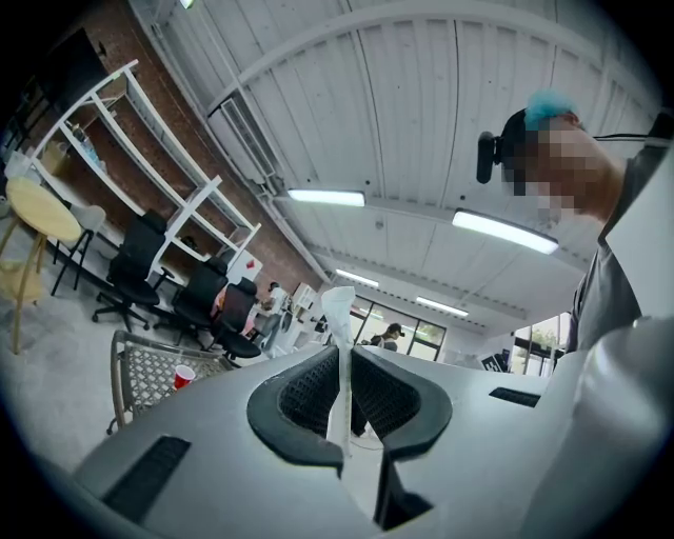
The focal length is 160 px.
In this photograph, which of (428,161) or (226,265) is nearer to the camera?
(428,161)

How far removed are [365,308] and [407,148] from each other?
16.099ft

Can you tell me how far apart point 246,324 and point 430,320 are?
16.378 feet

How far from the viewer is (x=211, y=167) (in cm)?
188.6

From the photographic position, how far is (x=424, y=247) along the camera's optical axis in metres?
2.479

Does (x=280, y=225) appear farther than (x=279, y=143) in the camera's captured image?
Yes

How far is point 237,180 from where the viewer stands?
2366 mm

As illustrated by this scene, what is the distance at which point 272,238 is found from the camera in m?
3.510

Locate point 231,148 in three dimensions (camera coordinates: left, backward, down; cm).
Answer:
(172.5, -183.8, -187.4)

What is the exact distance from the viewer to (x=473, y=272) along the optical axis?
231.6cm

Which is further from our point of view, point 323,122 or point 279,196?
point 279,196

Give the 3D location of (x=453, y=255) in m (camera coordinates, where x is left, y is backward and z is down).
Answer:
(-1.776, -2.269, -0.227)

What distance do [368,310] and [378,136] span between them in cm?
499.0

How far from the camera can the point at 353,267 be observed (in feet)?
14.741

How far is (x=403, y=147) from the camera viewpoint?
1329 mm

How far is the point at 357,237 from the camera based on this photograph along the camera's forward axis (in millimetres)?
3161

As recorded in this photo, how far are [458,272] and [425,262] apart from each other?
0.625 meters

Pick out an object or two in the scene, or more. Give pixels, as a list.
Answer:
- thin white paper-wrapped straw [338,312]
